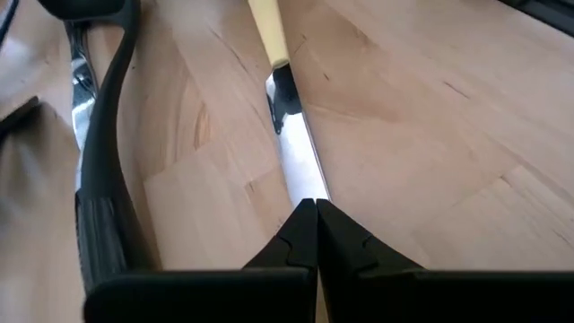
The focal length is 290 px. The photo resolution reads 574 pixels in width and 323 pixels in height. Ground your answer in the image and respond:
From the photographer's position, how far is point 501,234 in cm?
9.7

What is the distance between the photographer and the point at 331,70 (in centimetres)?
15.2

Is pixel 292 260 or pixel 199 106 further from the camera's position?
pixel 199 106

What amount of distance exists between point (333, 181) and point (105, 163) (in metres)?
0.097

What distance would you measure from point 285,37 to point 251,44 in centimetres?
2.2

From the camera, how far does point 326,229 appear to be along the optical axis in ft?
0.262

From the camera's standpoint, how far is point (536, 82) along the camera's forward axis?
12.0cm

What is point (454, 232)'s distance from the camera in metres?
0.101

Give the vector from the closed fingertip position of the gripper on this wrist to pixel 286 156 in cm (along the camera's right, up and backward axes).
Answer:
(-1.1, 2.2, -1.3)

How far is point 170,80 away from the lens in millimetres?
181

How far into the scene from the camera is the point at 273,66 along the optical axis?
5.90 inches

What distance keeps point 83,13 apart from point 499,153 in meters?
0.285

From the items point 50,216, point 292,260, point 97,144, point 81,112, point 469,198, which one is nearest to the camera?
point 292,260

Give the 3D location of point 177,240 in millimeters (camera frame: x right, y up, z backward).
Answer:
(-49, -33, -127)

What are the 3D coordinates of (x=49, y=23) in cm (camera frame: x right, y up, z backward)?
(-22.4, 13.2, -26.9)

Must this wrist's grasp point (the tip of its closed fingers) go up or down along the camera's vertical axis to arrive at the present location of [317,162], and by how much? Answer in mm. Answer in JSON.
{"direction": "up", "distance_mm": 20}

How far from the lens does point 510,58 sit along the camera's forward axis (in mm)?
128

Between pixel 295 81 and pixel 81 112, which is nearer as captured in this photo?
pixel 295 81

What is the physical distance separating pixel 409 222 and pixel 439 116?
0.050m

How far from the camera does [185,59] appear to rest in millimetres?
187

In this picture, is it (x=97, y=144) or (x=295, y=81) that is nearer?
(x=97, y=144)

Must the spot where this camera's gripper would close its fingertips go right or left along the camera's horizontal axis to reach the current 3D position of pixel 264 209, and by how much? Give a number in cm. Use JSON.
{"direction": "left", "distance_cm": 2.1}

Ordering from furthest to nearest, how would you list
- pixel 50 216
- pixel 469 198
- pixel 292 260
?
pixel 50 216 > pixel 469 198 > pixel 292 260

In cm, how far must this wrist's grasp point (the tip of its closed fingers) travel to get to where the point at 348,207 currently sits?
1.4

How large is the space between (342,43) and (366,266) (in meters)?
0.134

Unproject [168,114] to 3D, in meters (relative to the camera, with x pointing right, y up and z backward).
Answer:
(-0.070, 0.029, -0.166)

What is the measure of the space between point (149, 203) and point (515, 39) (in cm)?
18.8
